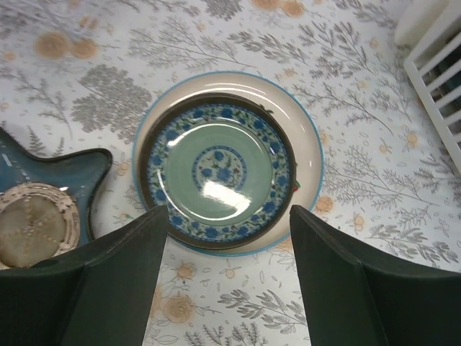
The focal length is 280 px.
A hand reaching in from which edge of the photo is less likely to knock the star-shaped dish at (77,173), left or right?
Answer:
Right
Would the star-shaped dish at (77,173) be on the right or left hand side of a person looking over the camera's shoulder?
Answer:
Left
